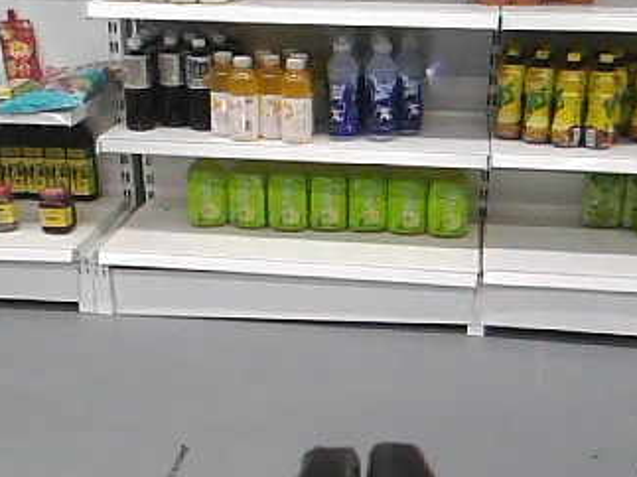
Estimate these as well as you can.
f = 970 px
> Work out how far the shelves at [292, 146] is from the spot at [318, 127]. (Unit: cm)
10.5cm
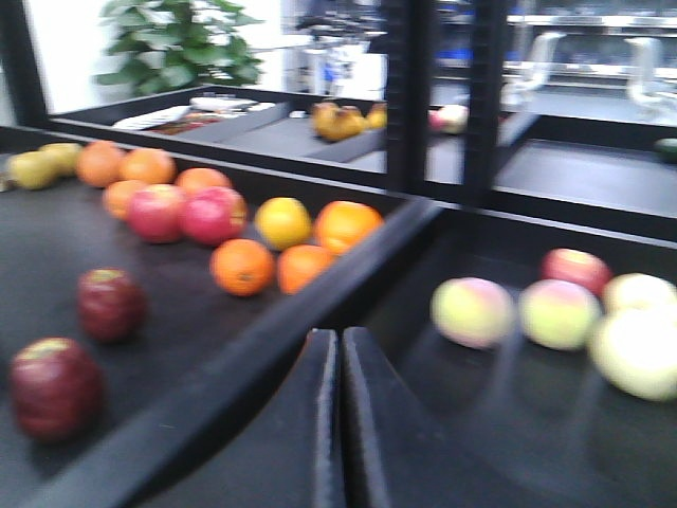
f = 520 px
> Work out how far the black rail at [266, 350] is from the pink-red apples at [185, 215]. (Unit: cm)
39.3cm
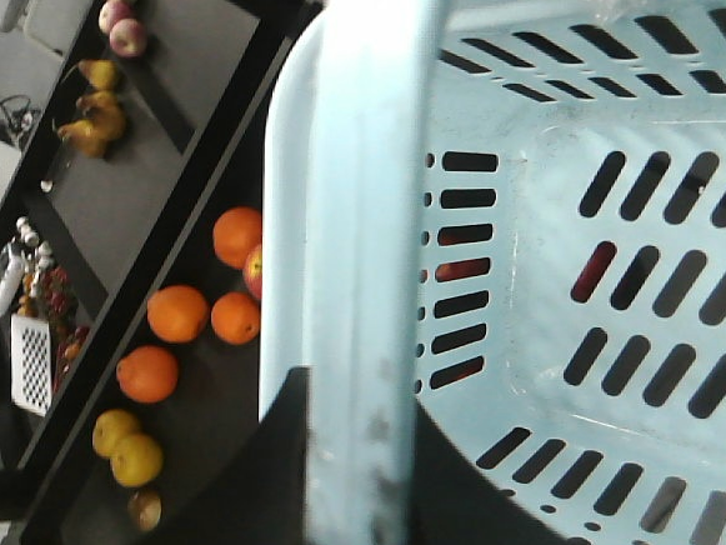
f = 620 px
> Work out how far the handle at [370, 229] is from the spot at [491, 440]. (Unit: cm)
25.3cm
